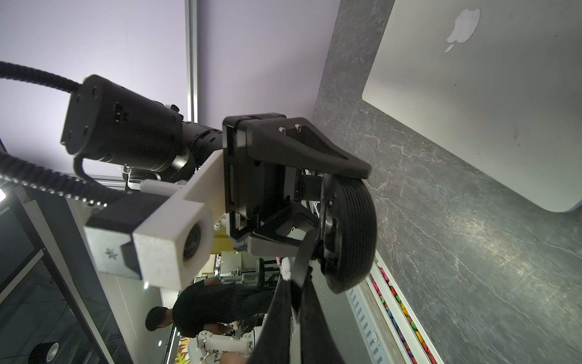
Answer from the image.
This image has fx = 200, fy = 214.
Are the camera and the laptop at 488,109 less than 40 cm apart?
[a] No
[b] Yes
b

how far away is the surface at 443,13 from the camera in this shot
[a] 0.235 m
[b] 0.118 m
a

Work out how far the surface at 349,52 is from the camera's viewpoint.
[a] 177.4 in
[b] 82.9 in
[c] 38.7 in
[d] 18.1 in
d

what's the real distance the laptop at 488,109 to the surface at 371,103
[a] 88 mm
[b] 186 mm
b

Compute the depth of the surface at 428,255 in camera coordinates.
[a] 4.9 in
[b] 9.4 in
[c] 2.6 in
b

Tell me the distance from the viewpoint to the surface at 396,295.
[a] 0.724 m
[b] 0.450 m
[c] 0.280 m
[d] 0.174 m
c

